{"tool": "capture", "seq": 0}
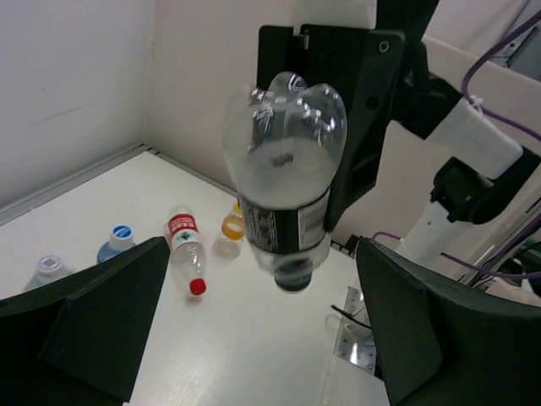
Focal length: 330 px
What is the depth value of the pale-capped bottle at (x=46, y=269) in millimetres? 402
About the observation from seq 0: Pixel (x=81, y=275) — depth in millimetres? 99
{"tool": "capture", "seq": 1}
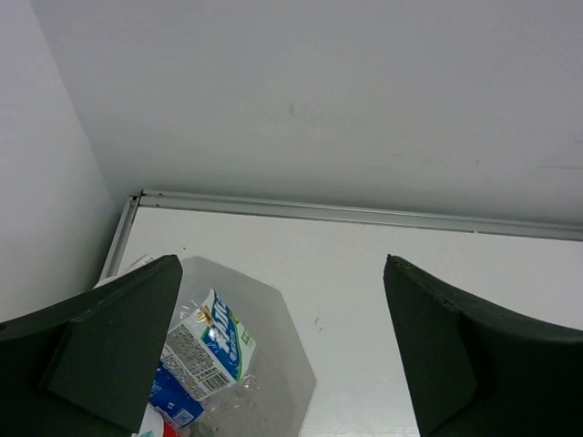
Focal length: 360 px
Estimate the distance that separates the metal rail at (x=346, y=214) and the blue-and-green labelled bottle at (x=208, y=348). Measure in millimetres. 533
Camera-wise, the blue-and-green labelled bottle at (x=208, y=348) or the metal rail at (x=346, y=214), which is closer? blue-and-green labelled bottle
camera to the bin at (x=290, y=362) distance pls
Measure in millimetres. 324
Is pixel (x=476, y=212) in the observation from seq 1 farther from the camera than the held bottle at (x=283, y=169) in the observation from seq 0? Yes
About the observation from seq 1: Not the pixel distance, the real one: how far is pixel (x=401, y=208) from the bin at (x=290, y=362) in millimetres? 587
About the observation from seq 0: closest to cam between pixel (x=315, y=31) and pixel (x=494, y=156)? pixel (x=315, y=31)
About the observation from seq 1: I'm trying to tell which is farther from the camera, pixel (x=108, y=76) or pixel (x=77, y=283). pixel (x=77, y=283)
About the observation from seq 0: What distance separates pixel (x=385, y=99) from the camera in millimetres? 206
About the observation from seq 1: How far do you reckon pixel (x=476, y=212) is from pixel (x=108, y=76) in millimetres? 815
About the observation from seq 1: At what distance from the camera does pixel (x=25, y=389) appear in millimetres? 66
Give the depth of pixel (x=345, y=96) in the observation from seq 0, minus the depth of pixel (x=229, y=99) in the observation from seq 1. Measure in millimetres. -391
